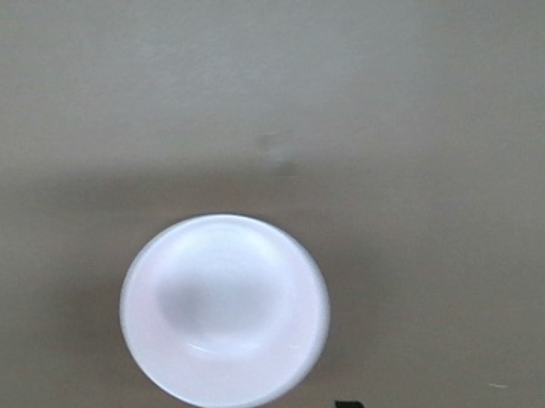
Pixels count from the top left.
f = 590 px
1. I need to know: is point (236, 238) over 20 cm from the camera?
yes
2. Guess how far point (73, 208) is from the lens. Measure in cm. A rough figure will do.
Approximately 37 cm.
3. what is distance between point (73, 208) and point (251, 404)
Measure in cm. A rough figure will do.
roughly 17 cm
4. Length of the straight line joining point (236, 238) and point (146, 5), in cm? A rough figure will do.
Just about 16 cm.
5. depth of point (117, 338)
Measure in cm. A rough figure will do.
Its depth is about 39 cm.
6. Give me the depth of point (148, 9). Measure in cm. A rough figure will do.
That's 36 cm.
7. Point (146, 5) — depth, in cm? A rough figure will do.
Close to 36 cm.
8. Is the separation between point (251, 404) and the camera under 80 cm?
yes
